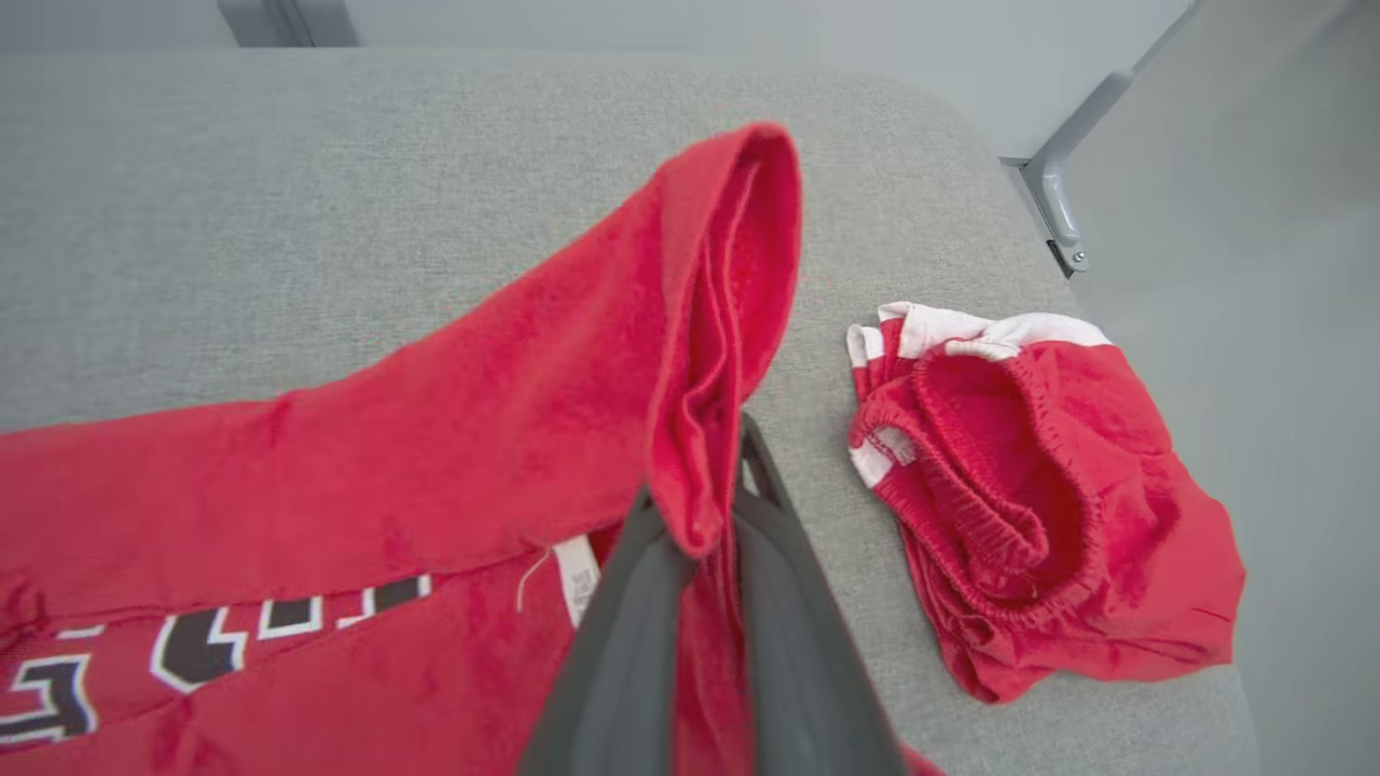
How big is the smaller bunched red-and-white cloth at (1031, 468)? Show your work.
Real size ~ 15.7 cm
Endpoints: (961, 314), (1128, 681)
Size in the image = sqrt((1128 - 961)**2 + (681 - 314)**2) = 403 px
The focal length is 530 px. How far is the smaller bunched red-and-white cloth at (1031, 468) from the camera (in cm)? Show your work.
Depth = focal length * real size / size in the image = 530 * 15.7 / 403 = 20.6 cm
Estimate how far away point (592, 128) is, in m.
0.277
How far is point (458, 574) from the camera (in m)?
0.163
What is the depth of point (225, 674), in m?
0.146
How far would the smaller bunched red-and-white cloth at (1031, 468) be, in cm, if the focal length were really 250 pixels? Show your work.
Depth = focal length * real size / size in the image = 250 * 15.7 / 403 = 9.7 cm
